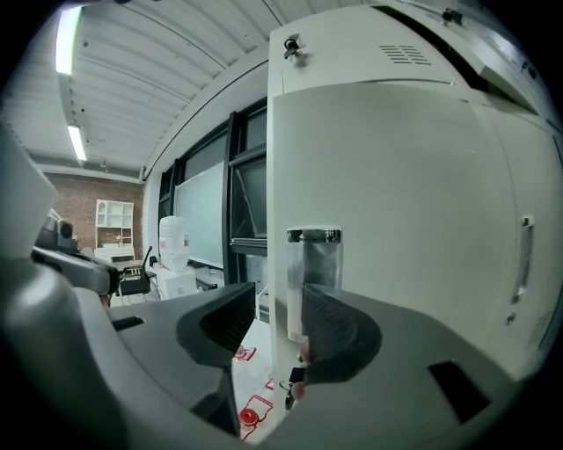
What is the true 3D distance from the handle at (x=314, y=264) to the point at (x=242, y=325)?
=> 7.5 cm
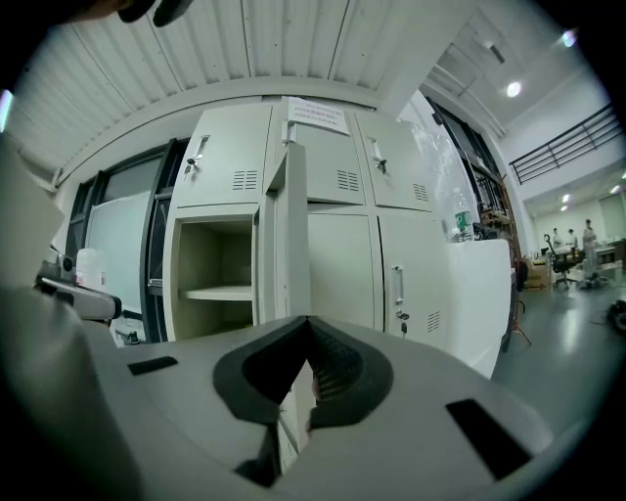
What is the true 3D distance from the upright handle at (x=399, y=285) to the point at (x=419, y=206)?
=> 27.8 cm
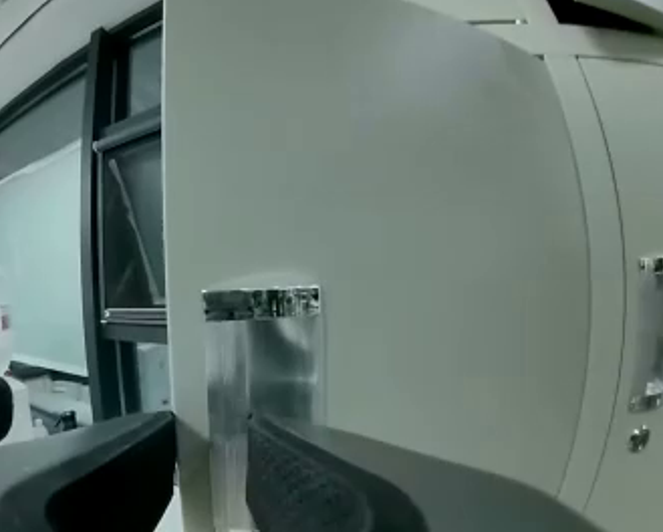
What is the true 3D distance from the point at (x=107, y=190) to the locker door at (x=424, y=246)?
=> 139.5 cm
